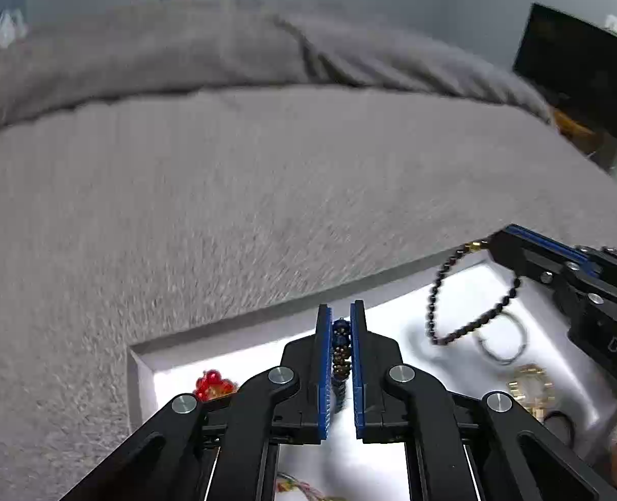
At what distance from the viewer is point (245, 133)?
38.8cm

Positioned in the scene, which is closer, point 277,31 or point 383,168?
point 383,168

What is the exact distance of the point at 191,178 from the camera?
313 millimetres

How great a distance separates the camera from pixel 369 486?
137 mm

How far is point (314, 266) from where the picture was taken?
24.7cm

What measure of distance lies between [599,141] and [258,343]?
1.650 meters

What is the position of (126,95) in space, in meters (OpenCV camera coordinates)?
(-0.339, -0.272, 0.450)

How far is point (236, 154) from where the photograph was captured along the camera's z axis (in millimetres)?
351

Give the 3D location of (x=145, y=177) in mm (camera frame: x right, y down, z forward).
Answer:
(-182, -78, 310)

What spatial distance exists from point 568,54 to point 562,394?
157.5 cm

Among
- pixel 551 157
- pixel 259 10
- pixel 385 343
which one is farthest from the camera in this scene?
pixel 259 10

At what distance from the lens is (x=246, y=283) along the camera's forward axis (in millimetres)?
231

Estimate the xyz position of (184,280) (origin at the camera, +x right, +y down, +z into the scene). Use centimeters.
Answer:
(-9.5, 2.3, 22.7)

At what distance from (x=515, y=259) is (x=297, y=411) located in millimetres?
130

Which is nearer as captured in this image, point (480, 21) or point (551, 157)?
point (551, 157)

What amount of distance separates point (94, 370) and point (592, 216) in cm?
62.1

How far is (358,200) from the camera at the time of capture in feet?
1.014

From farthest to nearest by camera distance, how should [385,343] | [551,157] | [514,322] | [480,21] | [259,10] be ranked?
[480,21] → [259,10] → [551,157] → [514,322] → [385,343]

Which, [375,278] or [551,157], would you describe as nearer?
[375,278]

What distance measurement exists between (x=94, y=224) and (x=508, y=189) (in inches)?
19.34

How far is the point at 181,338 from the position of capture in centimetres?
16.7

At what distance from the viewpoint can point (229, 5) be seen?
0.754 m

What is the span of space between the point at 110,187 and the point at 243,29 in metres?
0.426
